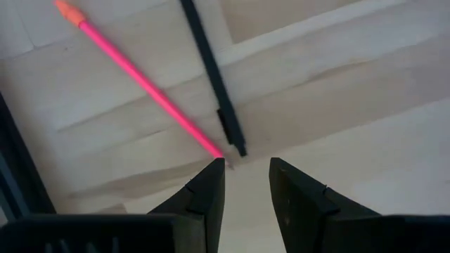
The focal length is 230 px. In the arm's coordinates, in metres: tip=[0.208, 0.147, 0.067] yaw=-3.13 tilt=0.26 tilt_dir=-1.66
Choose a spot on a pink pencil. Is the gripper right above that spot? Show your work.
Pink pencil: pixel (144, 81)
Going straight down, the gripper lands at: (237, 143)
Offset right in the picture ≈ -0.073 m
Offset up in the picture ≈ 0.050 m
Picture right, in the arm's axes = (cos(yaw), sin(yaw)) = (cos(-3.13), sin(-3.13)) = (-1.000, -0.012)
Picture up, in the arm's axes = (-sin(yaw), cos(yaw)) = (0.012, -1.000)
Move = offset right * picture right + offset up * picture up = -0.073 * (-1.000, -0.012) + 0.050 * (0.012, -1.000) = (0.074, -0.049) m
Target = tip + move = (0.208, 0.147) + (0.074, -0.049) = (0.282, 0.098) m
Distance to move = sqrt(0.074^2 + (-0.049)^2) = 0.089 m
Lined up (within 0.02 m)? 0.089 >= 0.02, so no
